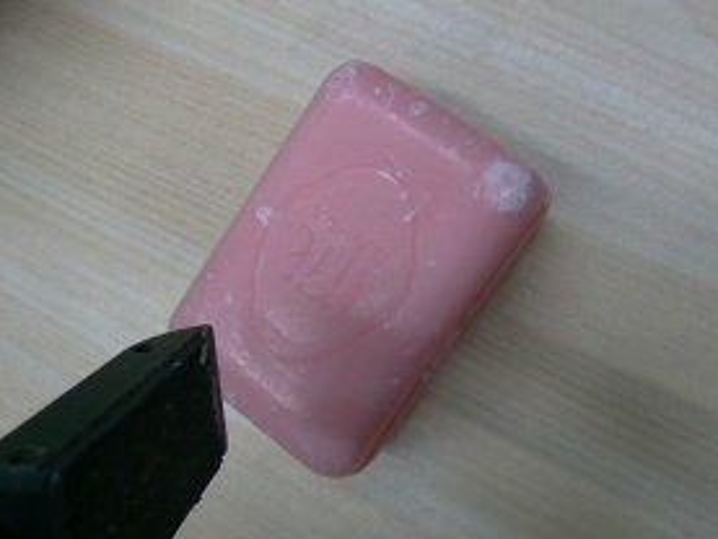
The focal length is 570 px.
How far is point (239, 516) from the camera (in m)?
0.149
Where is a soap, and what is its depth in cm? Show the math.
Location: (387, 218)
Edge pixels: (249, 417), (454, 117)
Size in the image = sqrt((454 - 249)^2 + (417 - 117)^2) = 363 px
Actual size: about 7.5 cm
Depth = focal length * actual size / size in the image = 570 * 7.5 / 363 = 11.8 cm
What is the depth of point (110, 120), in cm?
15.9
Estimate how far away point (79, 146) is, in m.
0.160
